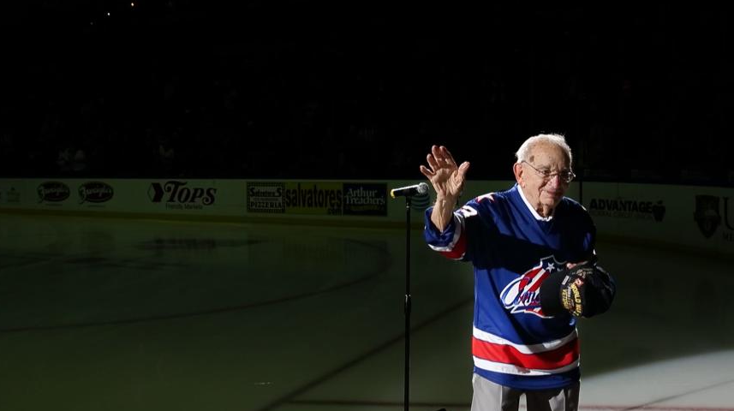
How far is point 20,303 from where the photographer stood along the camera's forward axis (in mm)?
7663

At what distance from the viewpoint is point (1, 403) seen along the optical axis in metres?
4.45

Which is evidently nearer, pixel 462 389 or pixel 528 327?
pixel 528 327

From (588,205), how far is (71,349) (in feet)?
31.4

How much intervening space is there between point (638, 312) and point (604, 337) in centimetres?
124

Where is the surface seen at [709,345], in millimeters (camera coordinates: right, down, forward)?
(2651, 1084, 5922)

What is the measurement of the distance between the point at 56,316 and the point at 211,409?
3354 millimetres

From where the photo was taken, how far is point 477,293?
2543mm

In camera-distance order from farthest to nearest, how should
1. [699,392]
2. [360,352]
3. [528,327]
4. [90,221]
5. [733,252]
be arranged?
[90,221]
[733,252]
[360,352]
[699,392]
[528,327]

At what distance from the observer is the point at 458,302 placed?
7675mm

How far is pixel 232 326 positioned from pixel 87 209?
14.3 m

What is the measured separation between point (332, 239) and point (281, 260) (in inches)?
122

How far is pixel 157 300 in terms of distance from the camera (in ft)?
25.5

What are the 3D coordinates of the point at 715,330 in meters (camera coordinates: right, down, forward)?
(2.92, 1.05, 6.41)

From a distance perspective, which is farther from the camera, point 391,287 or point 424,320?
point 391,287

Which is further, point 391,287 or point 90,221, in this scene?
point 90,221

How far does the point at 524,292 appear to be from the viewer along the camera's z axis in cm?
238

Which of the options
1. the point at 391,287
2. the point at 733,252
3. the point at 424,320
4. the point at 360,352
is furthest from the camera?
the point at 733,252

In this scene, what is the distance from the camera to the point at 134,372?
204 inches

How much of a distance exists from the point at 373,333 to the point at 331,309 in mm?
1106

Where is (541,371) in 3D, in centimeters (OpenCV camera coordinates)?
(54, 52, 237)

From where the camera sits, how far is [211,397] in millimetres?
4574

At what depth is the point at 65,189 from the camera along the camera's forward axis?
65.2ft
